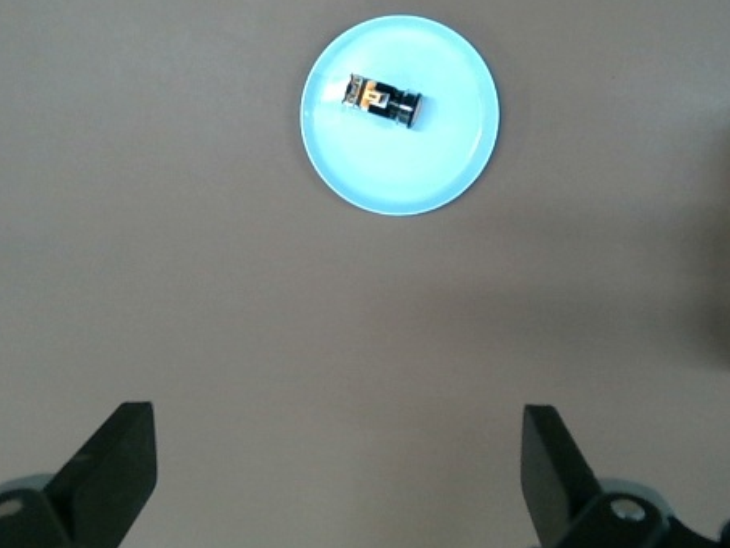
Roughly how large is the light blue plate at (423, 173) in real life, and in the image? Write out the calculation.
Physical size: about 18.8 cm
Edge pixels: (399, 15), (399, 216)
Size in pixels = 216 - 15 = 201 px
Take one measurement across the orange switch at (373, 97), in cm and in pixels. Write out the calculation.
Physical size: about 6.7 cm
Edge pixels: (345, 88), (416, 111)
Size in pixels = sqrt((416 - 345)^2 + (111 - 88)^2) = 75 px
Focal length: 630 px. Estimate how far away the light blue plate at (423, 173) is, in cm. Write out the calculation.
Distance from the camera = focal length * physical size / size in pixels = 630 * 18.8 / 201 = 58.9 cm
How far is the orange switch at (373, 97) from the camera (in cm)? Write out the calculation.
Distance from the camera = focal length * physical size / size in pixels = 630 * 6.7 / 75 = 56.3 cm
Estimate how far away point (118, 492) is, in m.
0.130
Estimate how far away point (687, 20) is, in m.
0.583
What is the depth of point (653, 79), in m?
0.590
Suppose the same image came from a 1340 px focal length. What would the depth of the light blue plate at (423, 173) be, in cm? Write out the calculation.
Distance from the camera = focal length * physical size / size in pixels = 1340 * 18.8 / 201 = 125.3 cm
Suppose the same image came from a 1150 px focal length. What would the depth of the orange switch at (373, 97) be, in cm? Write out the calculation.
Distance from the camera = focal length * physical size / size in pixels = 1150 * 6.7 / 75 = 102.7 cm
